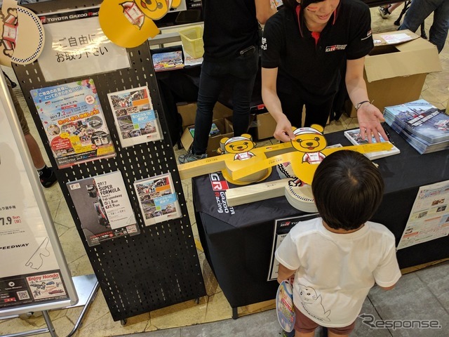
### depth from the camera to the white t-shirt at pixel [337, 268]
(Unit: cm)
I'd say 166.6 cm.

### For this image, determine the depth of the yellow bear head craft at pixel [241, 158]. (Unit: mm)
Close to 1967 mm.

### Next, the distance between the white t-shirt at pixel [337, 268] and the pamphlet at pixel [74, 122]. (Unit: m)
Approximately 0.908 m.

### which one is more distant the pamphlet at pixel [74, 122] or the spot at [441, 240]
The spot at [441, 240] is further.

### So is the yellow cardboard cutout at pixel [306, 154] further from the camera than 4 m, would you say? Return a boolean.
False

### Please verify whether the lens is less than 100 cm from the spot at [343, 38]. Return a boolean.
False

